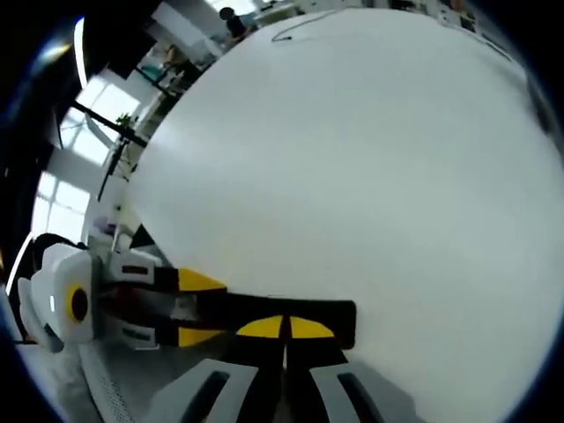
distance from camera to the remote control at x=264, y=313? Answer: Somewhere near 13.2 cm.
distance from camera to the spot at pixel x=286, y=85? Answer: Somewhere near 23.9 cm.
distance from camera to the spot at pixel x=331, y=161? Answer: Somewhere near 16.5 cm.
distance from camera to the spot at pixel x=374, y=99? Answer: Somewhere near 16.2 cm.
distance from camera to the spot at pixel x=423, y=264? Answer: Somewhere near 10.7 cm.
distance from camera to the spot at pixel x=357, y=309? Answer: Somewhere near 12.0 cm.
